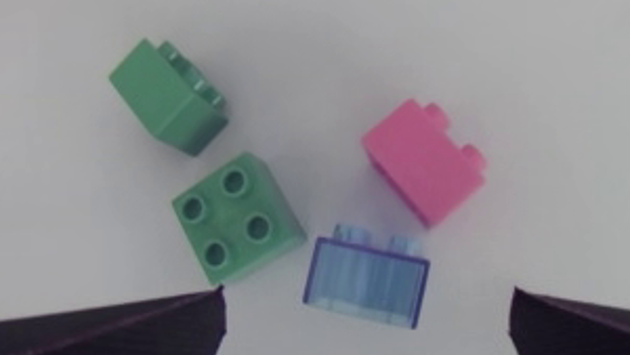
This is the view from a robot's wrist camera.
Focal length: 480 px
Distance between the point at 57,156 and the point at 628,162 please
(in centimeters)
22.8
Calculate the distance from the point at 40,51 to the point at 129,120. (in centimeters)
7.3
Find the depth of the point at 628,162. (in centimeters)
14.1
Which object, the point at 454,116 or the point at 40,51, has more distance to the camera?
point at 40,51
